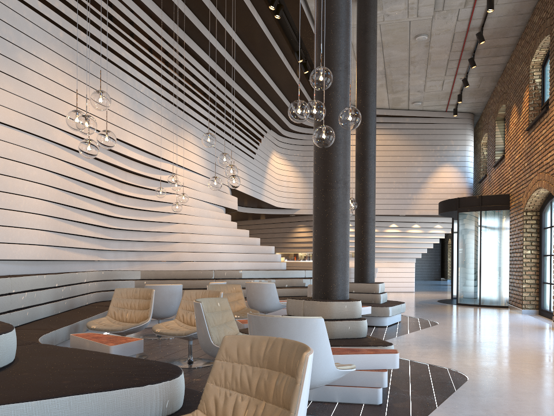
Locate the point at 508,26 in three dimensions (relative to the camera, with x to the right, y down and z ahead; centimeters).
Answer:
(494, -384, 1145)

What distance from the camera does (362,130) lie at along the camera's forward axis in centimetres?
954

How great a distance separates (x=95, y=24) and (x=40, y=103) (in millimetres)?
1815

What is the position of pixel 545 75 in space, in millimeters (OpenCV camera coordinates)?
(5464, -2662, 10843)

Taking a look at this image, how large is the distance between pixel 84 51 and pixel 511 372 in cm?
643

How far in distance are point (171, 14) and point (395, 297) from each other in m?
10.4

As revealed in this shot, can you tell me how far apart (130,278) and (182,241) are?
121 centimetres

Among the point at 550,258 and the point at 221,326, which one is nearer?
the point at 221,326

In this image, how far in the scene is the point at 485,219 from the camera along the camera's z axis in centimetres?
1275

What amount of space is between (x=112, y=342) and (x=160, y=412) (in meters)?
2.40

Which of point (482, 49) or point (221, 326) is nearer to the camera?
point (221, 326)

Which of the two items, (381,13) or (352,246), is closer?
(381,13)

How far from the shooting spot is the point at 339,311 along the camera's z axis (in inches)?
189

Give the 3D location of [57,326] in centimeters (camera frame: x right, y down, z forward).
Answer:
(-237, 127, 536)

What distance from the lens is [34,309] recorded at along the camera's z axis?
5.70 metres

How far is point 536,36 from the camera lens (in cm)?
1049

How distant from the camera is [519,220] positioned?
11411mm

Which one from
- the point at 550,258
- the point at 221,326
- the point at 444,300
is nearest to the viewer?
the point at 221,326

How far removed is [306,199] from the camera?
1744 cm

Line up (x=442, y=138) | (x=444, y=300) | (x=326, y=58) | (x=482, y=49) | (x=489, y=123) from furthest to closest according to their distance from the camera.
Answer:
1. (x=442, y=138)
2. (x=489, y=123)
3. (x=444, y=300)
4. (x=482, y=49)
5. (x=326, y=58)

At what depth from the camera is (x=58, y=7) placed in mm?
6484

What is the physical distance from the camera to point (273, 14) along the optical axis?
1071 centimetres

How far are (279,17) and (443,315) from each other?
22.2 feet
